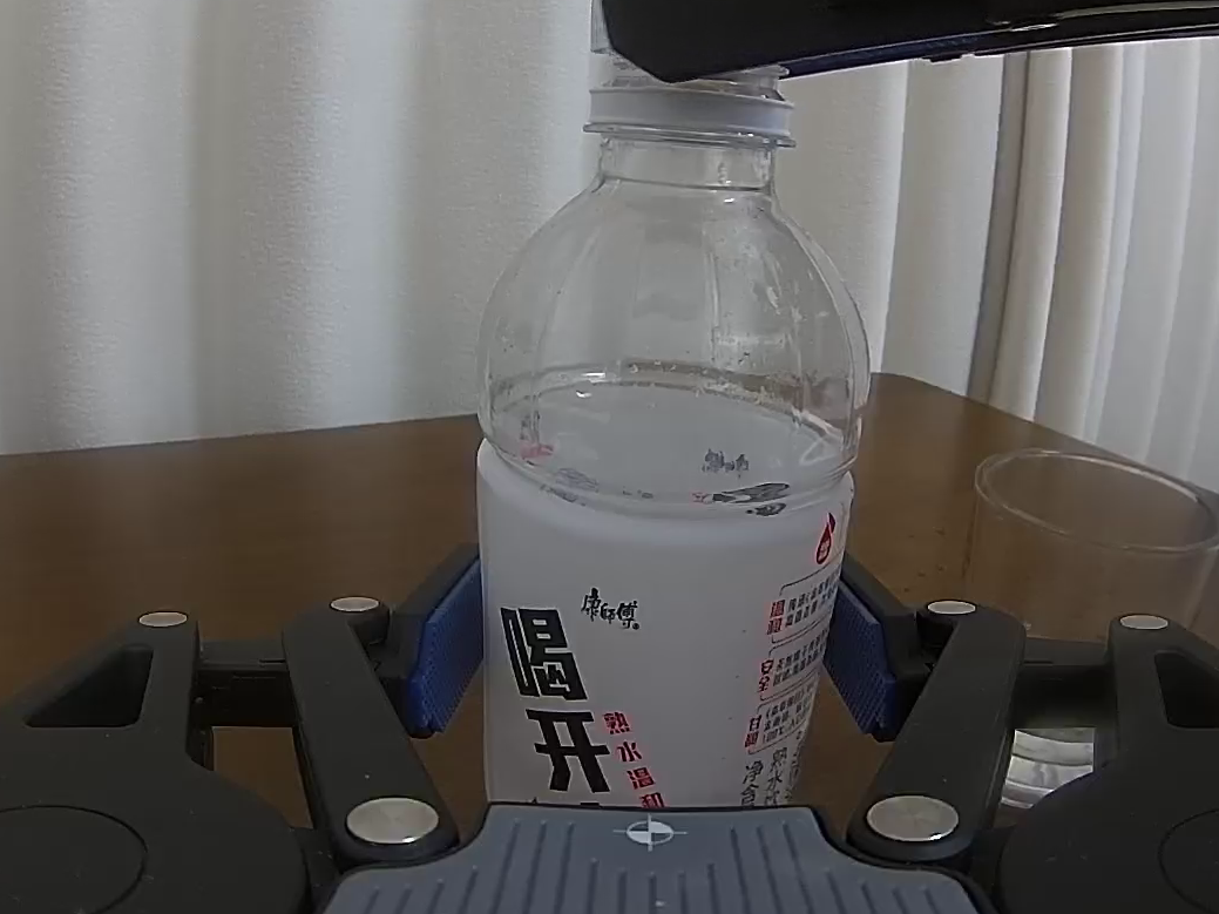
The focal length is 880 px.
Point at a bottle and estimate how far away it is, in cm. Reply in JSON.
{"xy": [674, 347], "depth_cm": 10.9}
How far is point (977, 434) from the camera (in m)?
0.588
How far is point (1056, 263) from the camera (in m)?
0.670
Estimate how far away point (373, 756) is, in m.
0.071
